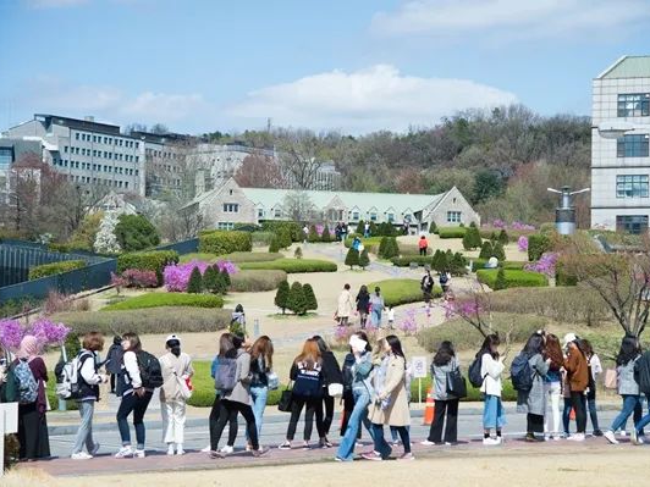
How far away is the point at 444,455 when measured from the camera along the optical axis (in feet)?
52.8

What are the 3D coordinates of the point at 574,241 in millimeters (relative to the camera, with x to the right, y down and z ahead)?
(9187, -90, 44087)

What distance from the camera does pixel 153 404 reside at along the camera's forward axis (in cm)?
2564

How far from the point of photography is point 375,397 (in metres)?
15.6

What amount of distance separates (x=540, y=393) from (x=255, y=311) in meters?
30.2

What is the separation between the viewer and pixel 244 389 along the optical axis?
52.3ft

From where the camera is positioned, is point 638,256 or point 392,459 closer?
point 392,459

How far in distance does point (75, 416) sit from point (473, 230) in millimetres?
53565

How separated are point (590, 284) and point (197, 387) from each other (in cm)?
1641

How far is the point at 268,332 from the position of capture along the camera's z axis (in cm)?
4099

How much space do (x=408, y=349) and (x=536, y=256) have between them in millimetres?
29083

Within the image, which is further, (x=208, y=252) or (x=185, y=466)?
(x=208, y=252)

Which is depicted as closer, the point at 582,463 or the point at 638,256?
the point at 582,463

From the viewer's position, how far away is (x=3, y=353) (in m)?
15.4

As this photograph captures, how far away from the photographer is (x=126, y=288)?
55105 millimetres

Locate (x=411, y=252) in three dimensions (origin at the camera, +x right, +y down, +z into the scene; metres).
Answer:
(5.14, 0.51, 71.63)

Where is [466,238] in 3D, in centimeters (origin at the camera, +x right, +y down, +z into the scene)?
(871, -30, 7409)

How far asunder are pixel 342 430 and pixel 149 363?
3.19 metres

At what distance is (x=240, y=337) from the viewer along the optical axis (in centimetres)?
1669

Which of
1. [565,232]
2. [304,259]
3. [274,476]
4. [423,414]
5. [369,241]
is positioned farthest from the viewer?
[369,241]

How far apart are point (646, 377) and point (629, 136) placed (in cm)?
4552

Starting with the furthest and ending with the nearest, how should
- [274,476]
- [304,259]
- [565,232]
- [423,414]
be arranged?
1. [304,259]
2. [565,232]
3. [423,414]
4. [274,476]

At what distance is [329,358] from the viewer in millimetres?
16844
